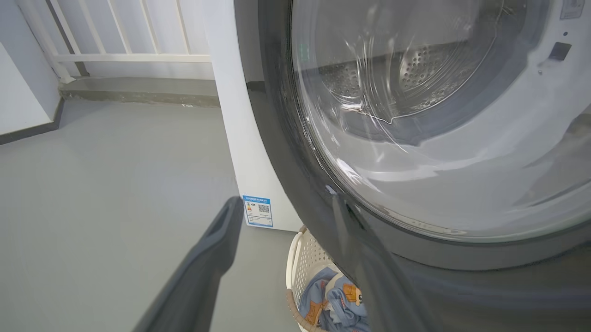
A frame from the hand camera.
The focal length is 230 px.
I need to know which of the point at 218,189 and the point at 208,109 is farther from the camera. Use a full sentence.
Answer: Ranking the point at 218,189 and the point at 208,109 by depth, the farther comes out as the point at 208,109.
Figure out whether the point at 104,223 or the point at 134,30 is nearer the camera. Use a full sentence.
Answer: Between the point at 134,30 and the point at 104,223, the lens is nearest to the point at 104,223.
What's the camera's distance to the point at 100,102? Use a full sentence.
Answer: Looking through the camera, the point at 100,102 is about 114.8 cm away.
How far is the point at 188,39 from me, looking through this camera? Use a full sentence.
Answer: Seen from the camera, the point at 188,39 lies at a depth of 102.5 cm.
